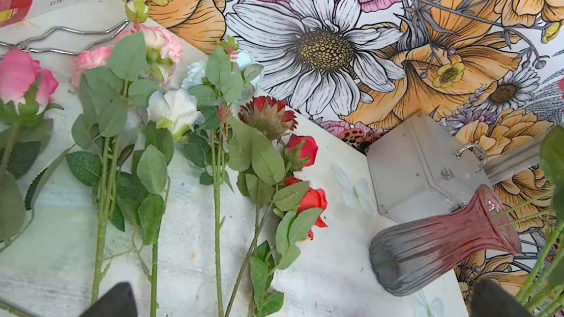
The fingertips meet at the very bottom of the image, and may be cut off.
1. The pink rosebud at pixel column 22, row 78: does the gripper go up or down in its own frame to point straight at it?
Down.
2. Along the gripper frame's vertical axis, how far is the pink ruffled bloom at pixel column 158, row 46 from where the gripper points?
34 millimeters down.
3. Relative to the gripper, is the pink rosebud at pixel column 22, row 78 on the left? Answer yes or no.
Yes.
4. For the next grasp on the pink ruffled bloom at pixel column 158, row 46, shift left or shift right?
Left.
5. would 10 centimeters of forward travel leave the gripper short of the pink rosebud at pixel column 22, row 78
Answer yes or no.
Yes.
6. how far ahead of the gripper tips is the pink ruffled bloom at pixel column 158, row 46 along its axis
Approx. 335 millimeters.
